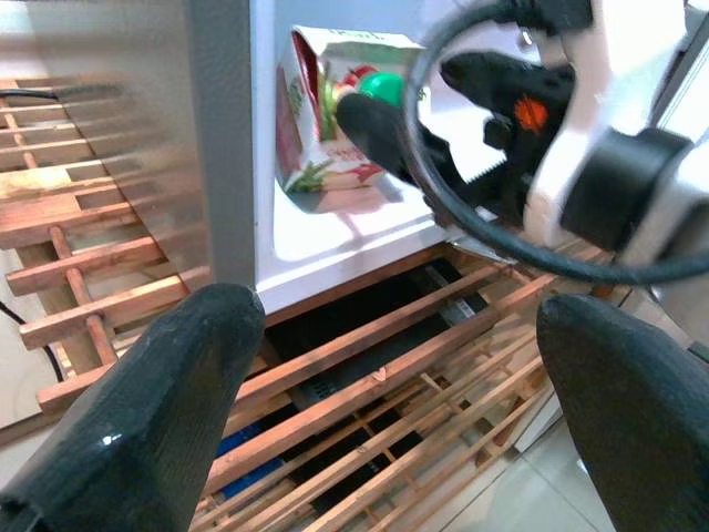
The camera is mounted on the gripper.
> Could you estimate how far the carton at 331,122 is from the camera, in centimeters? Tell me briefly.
The estimated depth of the carton at 331,122 from the camera is 23.9 centimeters.
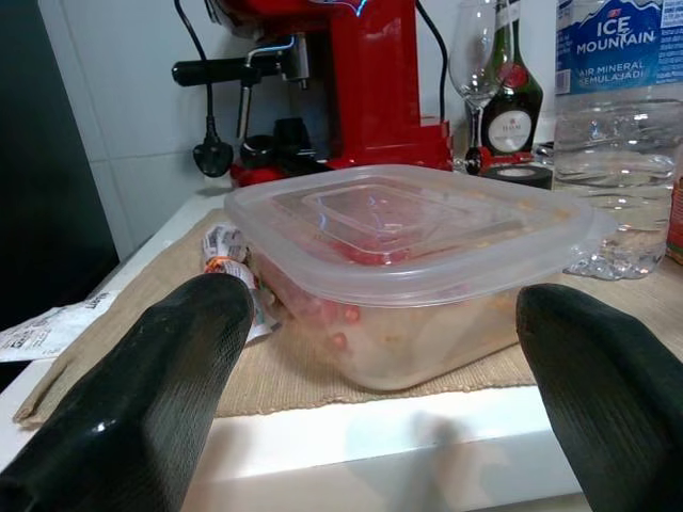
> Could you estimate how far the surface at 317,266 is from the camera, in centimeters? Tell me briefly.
The estimated depth of the surface at 317,266 from the camera is 14.3 centimeters.
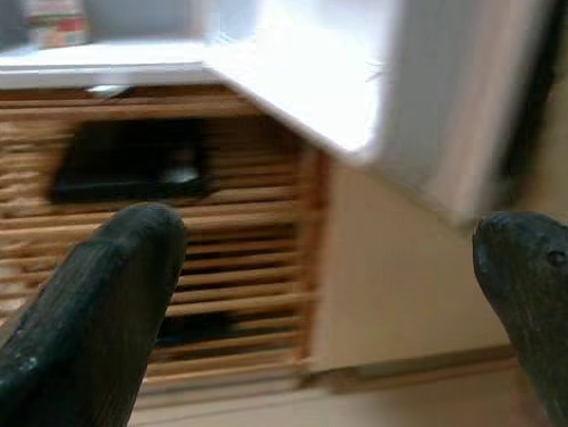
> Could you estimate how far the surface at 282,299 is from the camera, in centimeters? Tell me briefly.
The estimated depth of the surface at 282,299 from the camera is 82.6 centimeters.
